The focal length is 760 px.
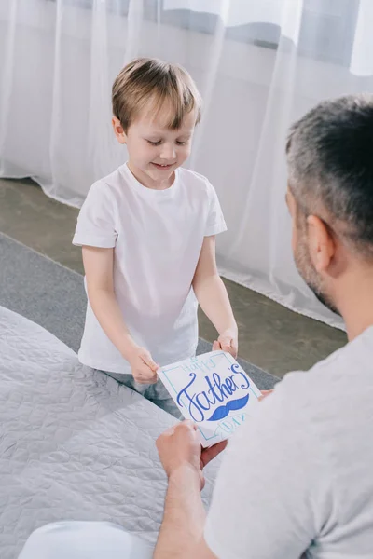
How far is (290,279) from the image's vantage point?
283 centimetres

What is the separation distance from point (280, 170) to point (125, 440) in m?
1.49

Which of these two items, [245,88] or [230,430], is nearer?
[230,430]

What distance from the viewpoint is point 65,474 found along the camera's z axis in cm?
138

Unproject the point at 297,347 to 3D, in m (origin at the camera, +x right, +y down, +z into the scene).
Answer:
(0.38, 0.23, 2.58)

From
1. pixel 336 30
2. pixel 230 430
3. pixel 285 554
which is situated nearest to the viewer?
pixel 285 554

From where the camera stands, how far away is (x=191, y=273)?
1.66 metres

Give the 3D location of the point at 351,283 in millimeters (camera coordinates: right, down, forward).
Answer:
(193, 5, 888)

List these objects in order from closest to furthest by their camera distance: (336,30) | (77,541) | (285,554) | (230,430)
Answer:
1. (285,554)
2. (77,541)
3. (230,430)
4. (336,30)

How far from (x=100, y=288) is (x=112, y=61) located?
6.20 feet

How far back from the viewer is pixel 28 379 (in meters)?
1.60

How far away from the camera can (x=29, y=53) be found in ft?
11.6

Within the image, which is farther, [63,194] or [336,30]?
[63,194]

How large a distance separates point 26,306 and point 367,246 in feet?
6.44

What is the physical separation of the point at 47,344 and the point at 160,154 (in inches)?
20.8

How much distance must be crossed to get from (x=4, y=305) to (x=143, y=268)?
1.17m

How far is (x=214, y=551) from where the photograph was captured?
89 centimetres

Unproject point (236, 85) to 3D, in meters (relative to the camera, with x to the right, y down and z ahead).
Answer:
(0.18, -0.72, 2.79)

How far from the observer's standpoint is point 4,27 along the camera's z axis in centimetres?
356

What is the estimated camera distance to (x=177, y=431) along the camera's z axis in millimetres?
1319

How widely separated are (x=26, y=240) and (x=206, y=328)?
94 cm

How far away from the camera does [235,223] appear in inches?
117

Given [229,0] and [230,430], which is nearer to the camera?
[230,430]
